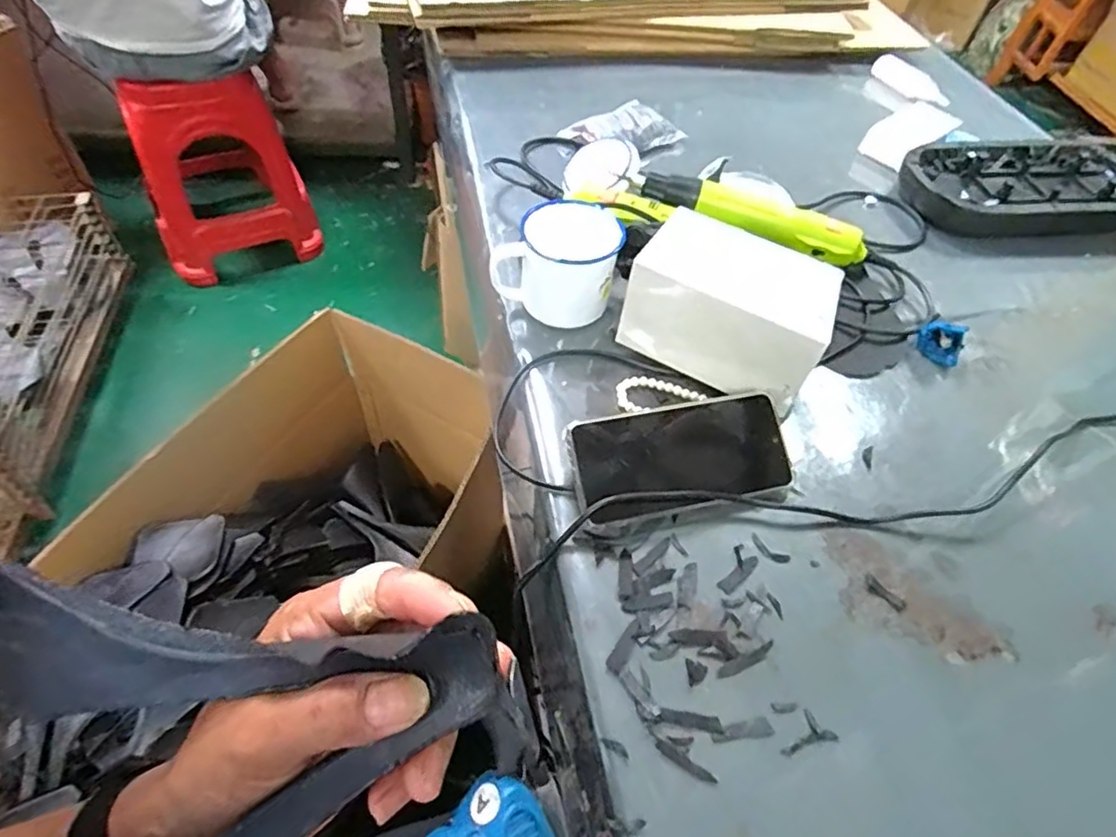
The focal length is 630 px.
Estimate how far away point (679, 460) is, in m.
0.46
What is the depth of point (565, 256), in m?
0.52
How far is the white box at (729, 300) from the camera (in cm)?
53.1
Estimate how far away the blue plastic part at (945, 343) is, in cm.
57.6
